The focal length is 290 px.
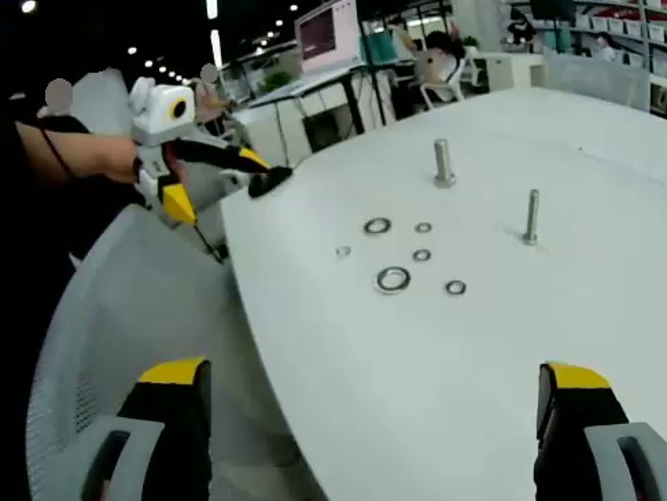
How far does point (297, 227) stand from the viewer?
40.6cm

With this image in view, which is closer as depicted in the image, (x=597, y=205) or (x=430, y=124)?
(x=597, y=205)

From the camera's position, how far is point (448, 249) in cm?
27.8

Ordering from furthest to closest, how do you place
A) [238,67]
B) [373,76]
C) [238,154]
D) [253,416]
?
1. [238,67]
2. [373,76]
3. [238,154]
4. [253,416]

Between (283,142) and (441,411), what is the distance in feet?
7.350

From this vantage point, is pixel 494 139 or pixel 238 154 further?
pixel 494 139

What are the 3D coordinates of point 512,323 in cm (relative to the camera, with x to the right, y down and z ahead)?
(13.5, 5.8, 18.8)

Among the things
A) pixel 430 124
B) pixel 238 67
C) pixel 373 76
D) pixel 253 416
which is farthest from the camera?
pixel 238 67

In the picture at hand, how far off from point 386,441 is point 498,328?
0.382ft

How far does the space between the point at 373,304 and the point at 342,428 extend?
0.376 feet

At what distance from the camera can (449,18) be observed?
9.149ft

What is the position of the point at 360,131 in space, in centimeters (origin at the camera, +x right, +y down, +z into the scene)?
(9.2, -43.7, 100.4)

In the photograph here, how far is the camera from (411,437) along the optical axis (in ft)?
0.499

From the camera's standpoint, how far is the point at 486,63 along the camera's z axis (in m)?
2.367

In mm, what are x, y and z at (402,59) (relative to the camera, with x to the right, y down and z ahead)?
(462, -1354, 1709)

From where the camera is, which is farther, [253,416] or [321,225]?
[321,225]

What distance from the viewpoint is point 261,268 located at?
1.149 ft

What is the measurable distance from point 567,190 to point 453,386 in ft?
0.997

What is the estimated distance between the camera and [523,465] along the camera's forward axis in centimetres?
10.7

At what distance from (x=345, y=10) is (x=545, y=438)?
0.959 meters

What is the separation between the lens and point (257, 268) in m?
0.353

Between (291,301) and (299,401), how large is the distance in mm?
111

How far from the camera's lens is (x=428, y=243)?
293 millimetres
